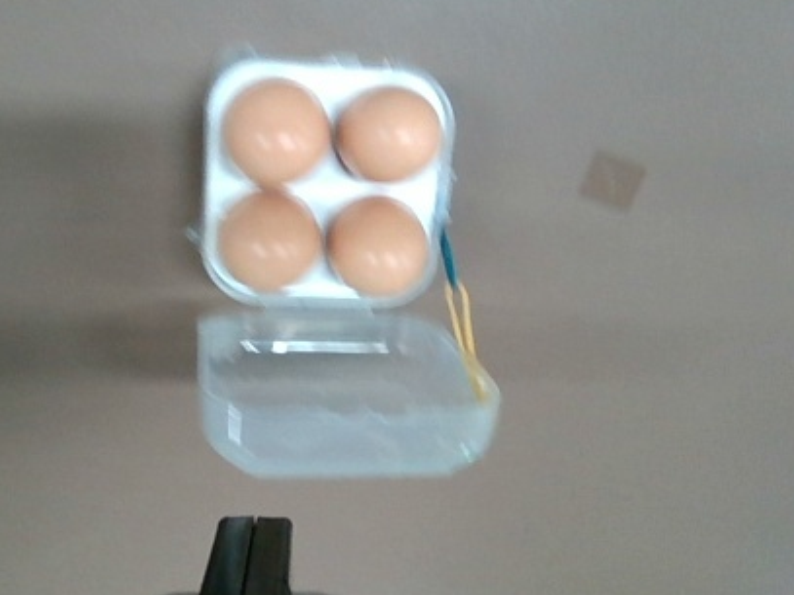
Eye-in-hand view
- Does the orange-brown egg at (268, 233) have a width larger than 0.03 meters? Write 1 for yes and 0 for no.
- 1
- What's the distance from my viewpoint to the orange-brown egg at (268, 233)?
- 30 centimeters
